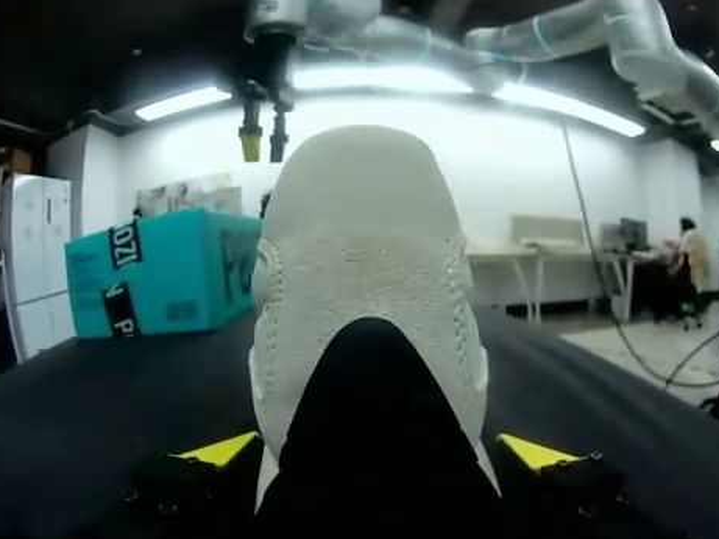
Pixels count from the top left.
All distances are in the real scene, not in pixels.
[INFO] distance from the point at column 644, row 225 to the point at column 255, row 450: 16.4 ft.
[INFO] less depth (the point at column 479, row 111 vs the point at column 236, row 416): The point at column 236, row 416.
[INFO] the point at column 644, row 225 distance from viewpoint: 10.5 ft.
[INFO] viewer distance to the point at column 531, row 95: 9.3 ft.
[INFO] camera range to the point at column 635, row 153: 10.5 ft.
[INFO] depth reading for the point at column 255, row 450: 0.3 ft.
